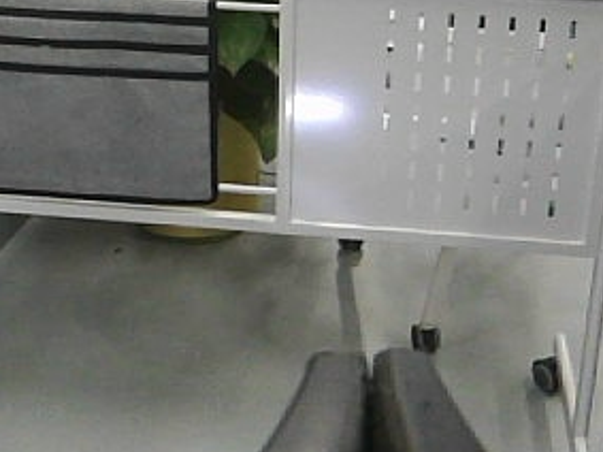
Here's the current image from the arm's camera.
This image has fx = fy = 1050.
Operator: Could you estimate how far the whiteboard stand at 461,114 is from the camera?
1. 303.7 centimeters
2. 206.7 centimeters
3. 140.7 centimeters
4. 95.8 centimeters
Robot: 3. 140.7 centimeters
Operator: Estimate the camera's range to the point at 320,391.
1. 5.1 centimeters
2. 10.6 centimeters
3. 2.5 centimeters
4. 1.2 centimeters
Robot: 2. 10.6 centimeters
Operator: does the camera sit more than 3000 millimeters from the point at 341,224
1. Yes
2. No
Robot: 2. No
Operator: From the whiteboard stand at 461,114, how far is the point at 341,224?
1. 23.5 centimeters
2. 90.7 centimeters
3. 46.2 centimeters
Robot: 1. 23.5 centimeters
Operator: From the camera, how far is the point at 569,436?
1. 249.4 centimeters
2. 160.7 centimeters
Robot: 2. 160.7 centimeters
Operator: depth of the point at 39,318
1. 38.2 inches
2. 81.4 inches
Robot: 2. 81.4 inches
